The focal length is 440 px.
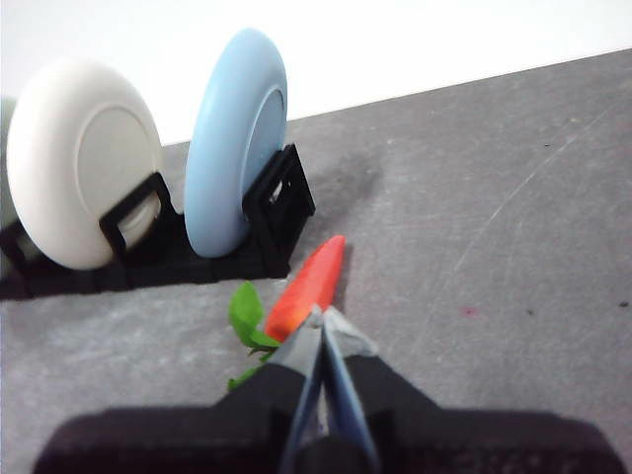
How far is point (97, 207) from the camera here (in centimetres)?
40.4

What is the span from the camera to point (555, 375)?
244mm

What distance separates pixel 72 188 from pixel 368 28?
513mm

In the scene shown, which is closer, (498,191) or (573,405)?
(573,405)

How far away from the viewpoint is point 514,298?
298 mm

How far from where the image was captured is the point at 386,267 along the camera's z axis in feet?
1.20

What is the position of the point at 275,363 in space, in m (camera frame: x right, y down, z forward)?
(-0.010, 0.028, 0.096)

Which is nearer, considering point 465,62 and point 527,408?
point 527,408

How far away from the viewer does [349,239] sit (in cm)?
41.7

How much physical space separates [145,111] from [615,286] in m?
0.44

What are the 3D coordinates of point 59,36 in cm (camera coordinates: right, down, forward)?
(-47.3, -35.8, 79.8)

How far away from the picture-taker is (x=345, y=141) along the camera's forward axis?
63.2 centimetres

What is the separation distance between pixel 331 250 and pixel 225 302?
10.3cm

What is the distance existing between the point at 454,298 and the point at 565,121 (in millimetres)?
307

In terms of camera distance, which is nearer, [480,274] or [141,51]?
[480,274]

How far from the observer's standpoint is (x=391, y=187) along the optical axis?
18.98 inches

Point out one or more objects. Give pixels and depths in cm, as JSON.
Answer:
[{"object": "carrot", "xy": [308, 284], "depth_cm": 31.8}]

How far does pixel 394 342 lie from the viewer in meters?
0.29
